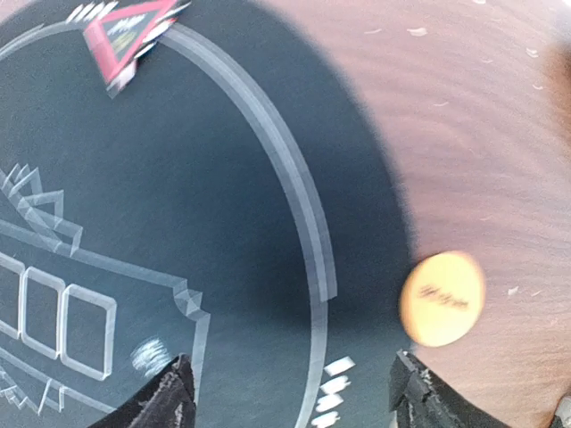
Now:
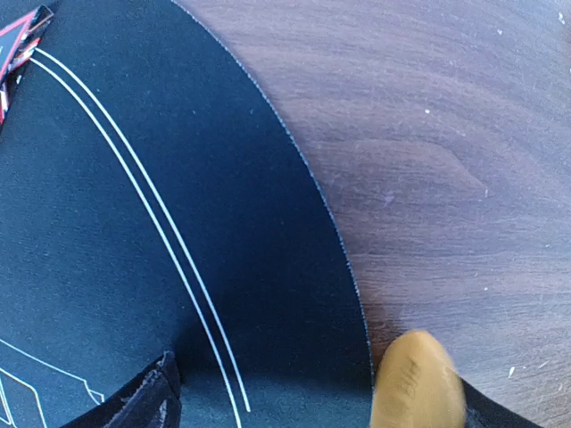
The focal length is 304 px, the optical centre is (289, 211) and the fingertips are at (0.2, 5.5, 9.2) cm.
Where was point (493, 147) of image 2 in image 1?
[483, 129]
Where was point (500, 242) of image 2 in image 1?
[491, 189]
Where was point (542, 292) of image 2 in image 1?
[525, 231]
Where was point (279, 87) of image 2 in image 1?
[358, 81]
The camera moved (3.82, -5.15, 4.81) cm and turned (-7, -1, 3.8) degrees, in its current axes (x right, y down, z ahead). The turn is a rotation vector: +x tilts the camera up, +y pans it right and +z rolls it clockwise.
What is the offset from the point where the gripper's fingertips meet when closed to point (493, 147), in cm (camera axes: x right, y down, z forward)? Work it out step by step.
Same point in image 1: (483, 129)
Lens distortion: too large to triangulate
Depth ≈ 9.7 cm
Right of the camera ≈ 7.9 cm
Down from the camera ≈ -2.5 cm
From the fingertips = (right, down, depth) − fingertips = (7.9, -2.5, 9.7) − (0.2, 5.5, 9.2) = (7.7, -8.0, 0.5) cm
Would closing now pinch that exact spot? no
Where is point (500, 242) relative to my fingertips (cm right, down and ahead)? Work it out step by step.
Same point in image 1: (491, 189)
Lens distortion: too large to triangulate
Depth ≈ 9.8 cm
Right of the camera ≈ 8.2 cm
Down from the camera ≈ 1.2 cm
From the fingertips = (right, down, depth) − fingertips = (8.2, 1.2, 9.8) − (0.2, 5.5, 9.2) = (8.0, -4.3, 0.6) cm
Would closing now pinch that exact spot? no
